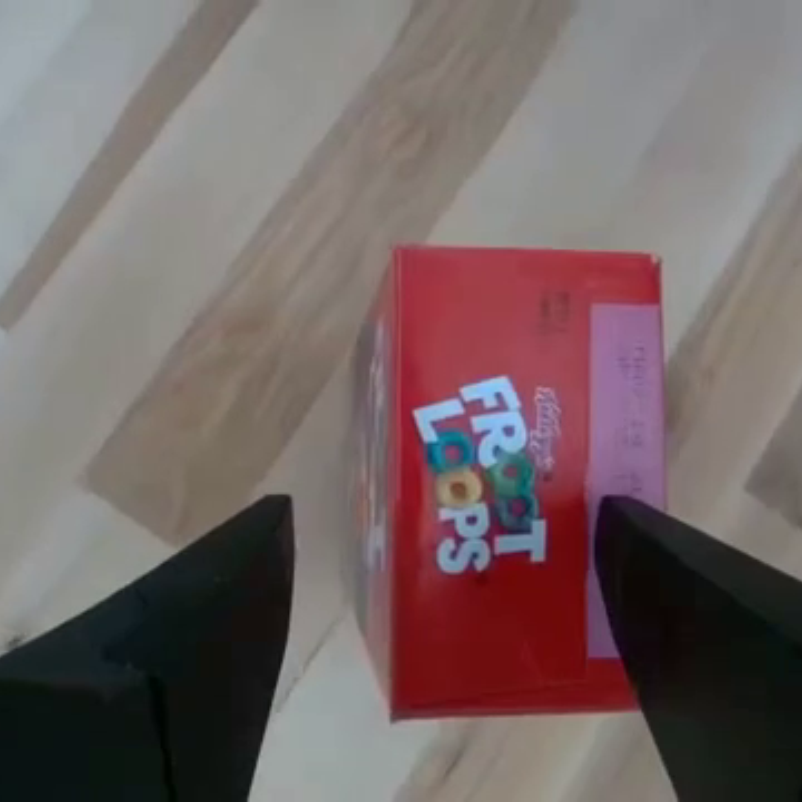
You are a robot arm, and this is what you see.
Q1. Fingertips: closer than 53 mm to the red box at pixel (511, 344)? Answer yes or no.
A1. yes

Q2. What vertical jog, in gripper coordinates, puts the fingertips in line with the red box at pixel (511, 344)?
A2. 26 mm up

